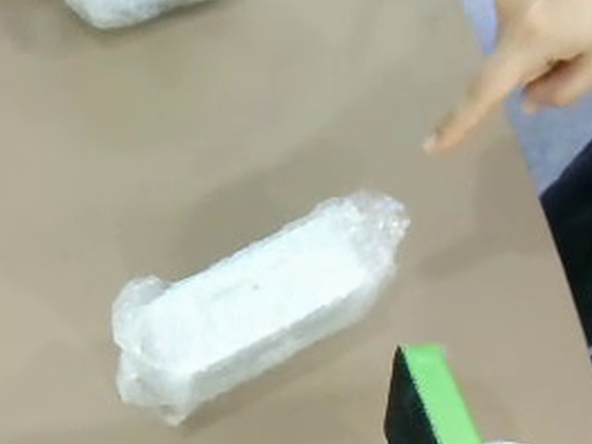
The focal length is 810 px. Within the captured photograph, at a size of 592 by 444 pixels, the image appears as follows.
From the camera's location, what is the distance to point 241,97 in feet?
1.988

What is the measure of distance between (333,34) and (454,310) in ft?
0.786

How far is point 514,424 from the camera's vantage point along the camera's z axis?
20.45 inches

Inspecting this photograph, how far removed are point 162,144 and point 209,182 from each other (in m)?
0.046

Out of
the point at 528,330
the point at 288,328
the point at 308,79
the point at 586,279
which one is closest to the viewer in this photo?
the point at 288,328

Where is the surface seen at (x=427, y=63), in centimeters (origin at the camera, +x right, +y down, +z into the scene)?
(10.6, -12.3, 63.7)

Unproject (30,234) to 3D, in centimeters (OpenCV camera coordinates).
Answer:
(-18.2, 1.0, 54.3)

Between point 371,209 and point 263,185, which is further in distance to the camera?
point 263,185

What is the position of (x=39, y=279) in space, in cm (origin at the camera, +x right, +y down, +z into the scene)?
(-17.1, 4.0, 53.1)

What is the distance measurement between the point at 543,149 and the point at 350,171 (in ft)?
4.098

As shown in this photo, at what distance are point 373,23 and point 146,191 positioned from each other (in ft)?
0.767

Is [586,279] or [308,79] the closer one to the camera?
[308,79]

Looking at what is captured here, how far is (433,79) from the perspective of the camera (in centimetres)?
63.0

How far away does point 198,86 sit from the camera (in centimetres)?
60.8

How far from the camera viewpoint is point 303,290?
46.3 cm

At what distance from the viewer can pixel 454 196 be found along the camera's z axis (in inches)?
23.12

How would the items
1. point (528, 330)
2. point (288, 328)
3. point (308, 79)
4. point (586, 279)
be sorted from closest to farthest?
1. point (288, 328)
2. point (528, 330)
3. point (308, 79)
4. point (586, 279)

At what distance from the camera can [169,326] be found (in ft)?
1.463

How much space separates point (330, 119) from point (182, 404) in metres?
0.248

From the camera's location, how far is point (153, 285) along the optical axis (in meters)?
0.474

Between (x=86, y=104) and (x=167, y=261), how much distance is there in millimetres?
141

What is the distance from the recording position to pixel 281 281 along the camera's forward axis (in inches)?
18.27

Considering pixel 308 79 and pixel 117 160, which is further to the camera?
pixel 308 79
